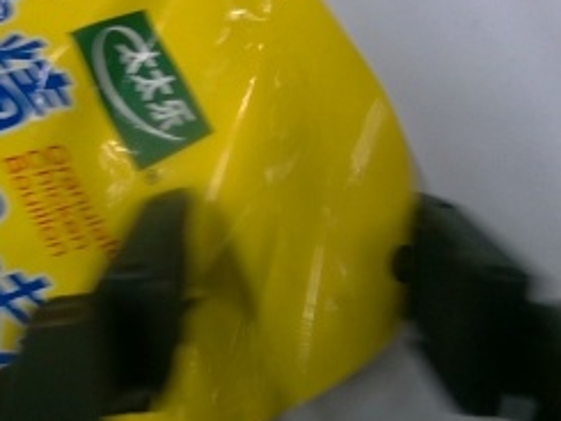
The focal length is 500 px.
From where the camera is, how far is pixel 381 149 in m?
0.09

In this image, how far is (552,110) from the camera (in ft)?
0.39

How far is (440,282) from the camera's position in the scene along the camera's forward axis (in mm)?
78

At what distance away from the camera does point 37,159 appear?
8.8 cm

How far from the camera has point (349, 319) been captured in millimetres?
85

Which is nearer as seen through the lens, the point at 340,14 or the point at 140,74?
the point at 140,74

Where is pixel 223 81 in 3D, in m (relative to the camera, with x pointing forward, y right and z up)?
(0.091, -0.011, 0.024)

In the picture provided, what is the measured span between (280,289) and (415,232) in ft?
0.08

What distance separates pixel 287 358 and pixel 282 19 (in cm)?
6.1

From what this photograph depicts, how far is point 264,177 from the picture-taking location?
0.09 meters

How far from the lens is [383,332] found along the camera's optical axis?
8.6cm

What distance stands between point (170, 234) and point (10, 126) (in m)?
0.04

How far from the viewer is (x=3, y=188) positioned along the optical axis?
9.3cm

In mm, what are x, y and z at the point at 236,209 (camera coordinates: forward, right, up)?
(86, -8, 0)

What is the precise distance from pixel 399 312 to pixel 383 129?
1.26 inches

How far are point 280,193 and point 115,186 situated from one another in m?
0.03

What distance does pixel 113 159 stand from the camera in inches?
3.36

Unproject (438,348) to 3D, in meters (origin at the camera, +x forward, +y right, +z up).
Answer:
(0.080, 0.025, -0.022)

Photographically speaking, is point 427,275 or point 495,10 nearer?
point 427,275

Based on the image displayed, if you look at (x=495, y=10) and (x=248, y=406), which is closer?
(x=248, y=406)
